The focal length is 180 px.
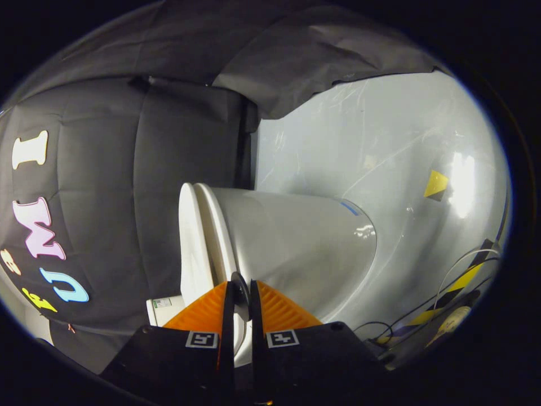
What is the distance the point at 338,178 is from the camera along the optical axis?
40.2 centimetres

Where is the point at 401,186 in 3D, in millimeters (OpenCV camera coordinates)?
(236, -36, 268)

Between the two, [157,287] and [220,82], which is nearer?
[220,82]

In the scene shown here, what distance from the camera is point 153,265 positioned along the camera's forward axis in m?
0.65

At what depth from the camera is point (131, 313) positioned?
64.3 cm

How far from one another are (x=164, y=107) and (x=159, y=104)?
2.6cm

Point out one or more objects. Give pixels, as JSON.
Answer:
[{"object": "glossy white plastic toilet lid", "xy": [191, 245]}]

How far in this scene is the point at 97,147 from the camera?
1.260ft

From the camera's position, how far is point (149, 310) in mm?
370

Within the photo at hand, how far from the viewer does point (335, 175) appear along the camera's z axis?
1.339 ft

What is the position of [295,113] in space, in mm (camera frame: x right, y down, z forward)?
(88, -320, 514)

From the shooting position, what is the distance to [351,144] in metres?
0.36

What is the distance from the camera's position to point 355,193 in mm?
362

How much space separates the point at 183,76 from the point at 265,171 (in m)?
0.53

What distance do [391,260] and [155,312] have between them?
60.8 cm

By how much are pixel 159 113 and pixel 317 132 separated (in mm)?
519

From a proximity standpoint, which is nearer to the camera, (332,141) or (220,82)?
(332,141)

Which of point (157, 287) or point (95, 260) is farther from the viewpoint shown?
point (157, 287)
